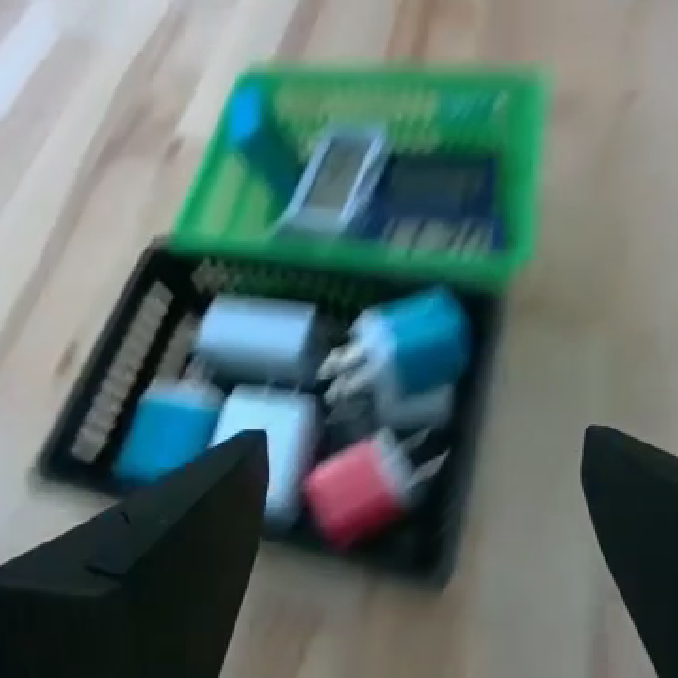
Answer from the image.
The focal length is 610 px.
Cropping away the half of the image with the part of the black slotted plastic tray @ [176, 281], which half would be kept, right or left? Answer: Right.
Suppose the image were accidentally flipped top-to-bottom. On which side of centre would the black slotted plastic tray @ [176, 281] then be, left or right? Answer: Left.
